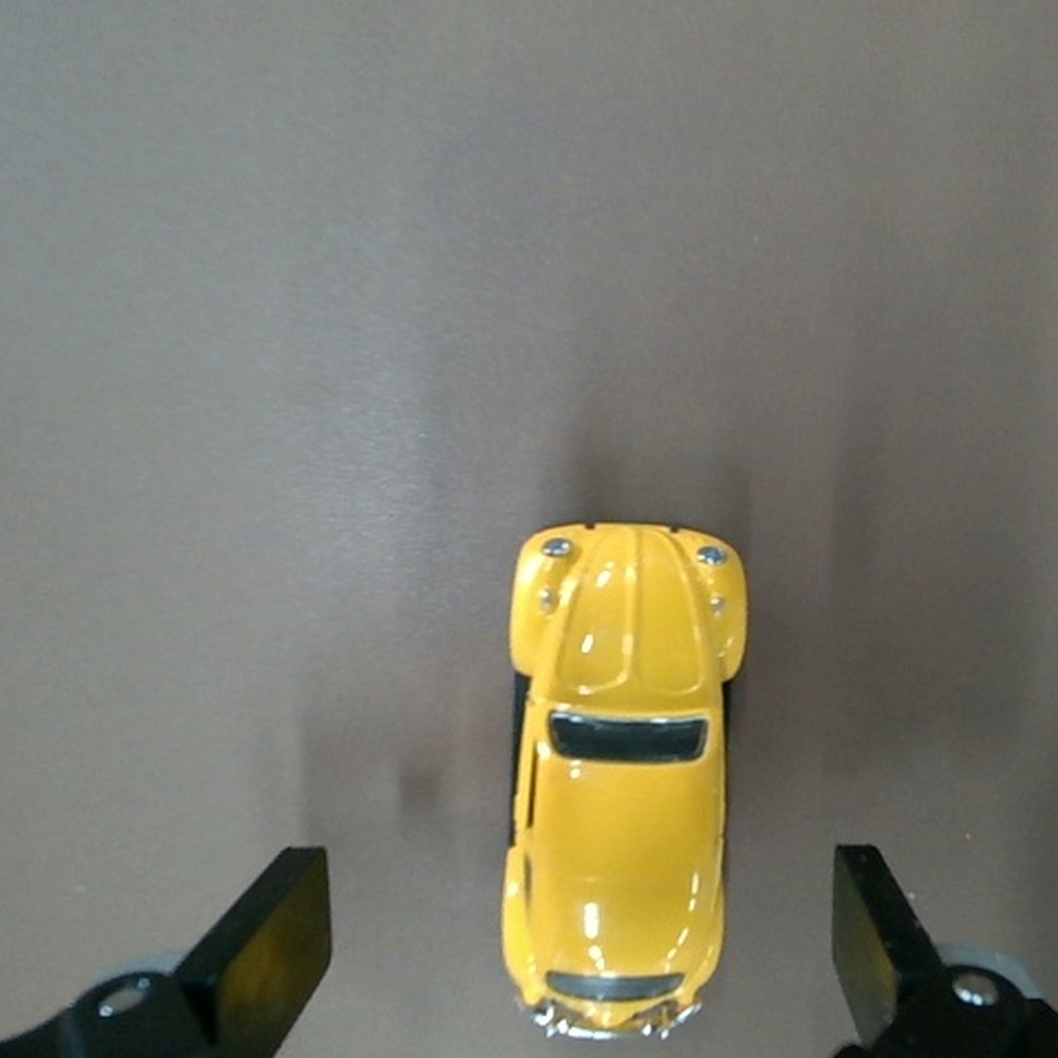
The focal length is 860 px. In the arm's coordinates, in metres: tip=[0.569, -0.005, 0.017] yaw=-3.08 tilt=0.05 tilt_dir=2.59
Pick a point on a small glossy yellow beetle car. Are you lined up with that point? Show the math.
Small glossy yellow beetle car: pixel (620, 783)
Spot straight below the gripper: (583, 861)
Gap right in the image ≈ 0.007 m
Gap up in the image ≈ 0.018 m
Image right, in the arm's axes = (cos(yaw), sin(yaw)) = (cos(-3.08), sin(-3.08)) = (-0.998, -0.062)
Image up, in the arm's axes = (-sin(yaw), cos(yaw)) = (0.062, -0.998)
Move = gap right × image right + gap up × image up = 0.007 × (-0.998, -0.062) + 0.018 × (0.062, -0.998) = (-0.006, -0.018) m
Goal = tip + move = (0.569, -0.005) + (-0.006, -0.018) = (0.563, -0.023) m
Length of the move = √((-0.006)² + (-0.018)²) = 0.019 m
Lined up (within 0.02 m)? 0.019 < 0.02, so yes
